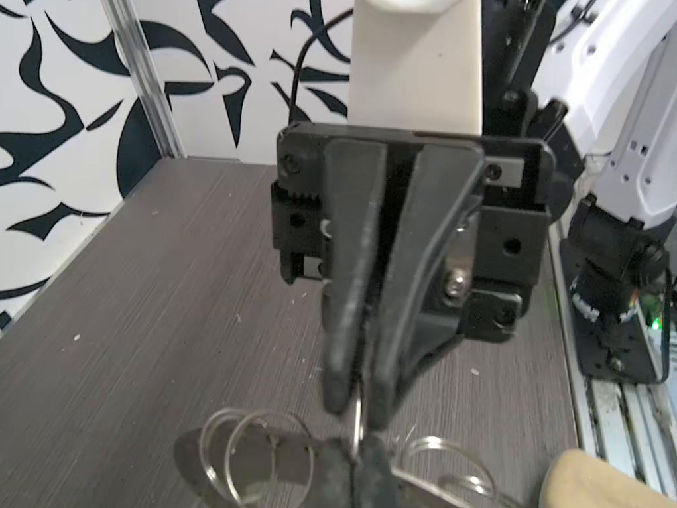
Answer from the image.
Tell me the distance from the camera to the spot at (630, 128). Give it in centimetres.
Answer: 37.4 centimetres.
Looking at this photo, what's the depth of the spot at (150, 499), in centimetres?
Answer: 44.8 centimetres.
Depth comparison between the spot at (373, 207) and the spot at (298, 447): which is farther?
Answer: The spot at (298, 447).
